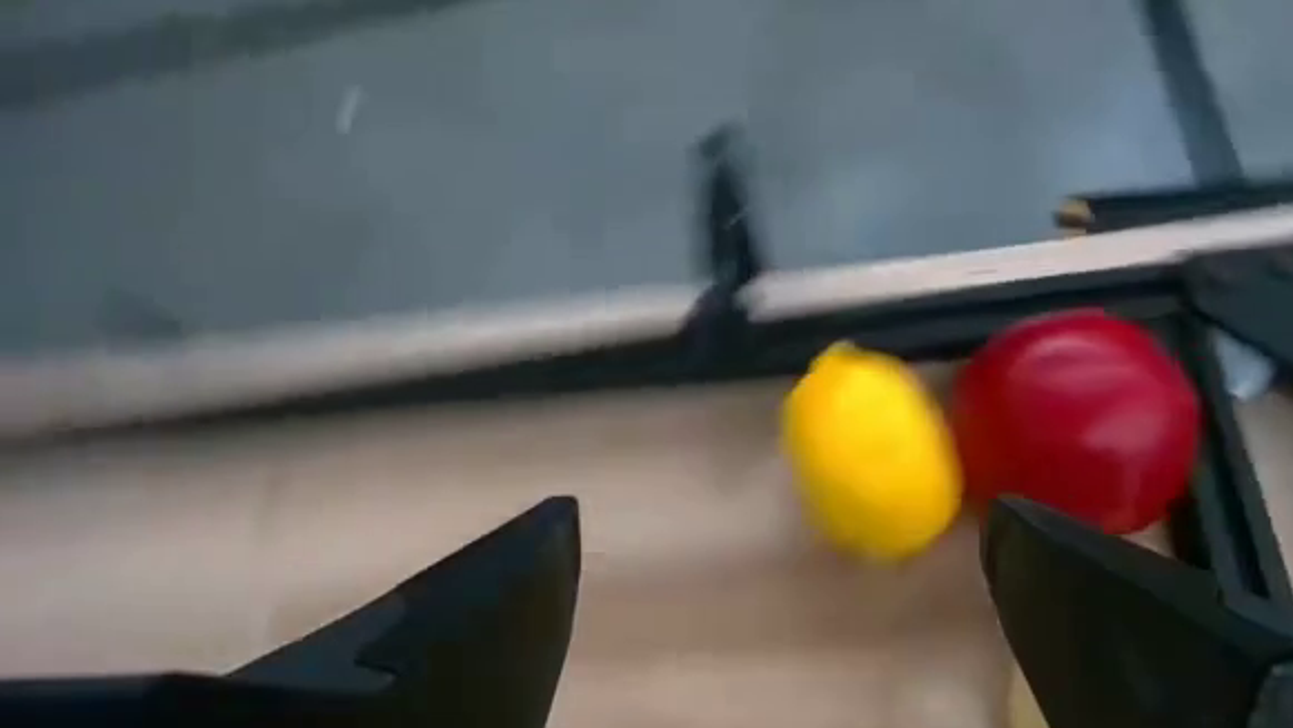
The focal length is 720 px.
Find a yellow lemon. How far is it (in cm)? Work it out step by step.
Pixel: (866, 453)
Opposite edges: (794, 475), (947, 426)
Apparent size = √((947 − 794)² + (475 − 426)²) = 161 px
Physical size ≈ 5.0 cm
Distance from the camera = focal length × physical size / apparent size = 720 × 5.0 / 161 = 22.4 cm
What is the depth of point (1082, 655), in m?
0.082
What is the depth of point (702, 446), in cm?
27.1
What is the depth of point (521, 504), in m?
0.277
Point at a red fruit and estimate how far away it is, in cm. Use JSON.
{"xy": [1078, 419], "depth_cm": 20.0}
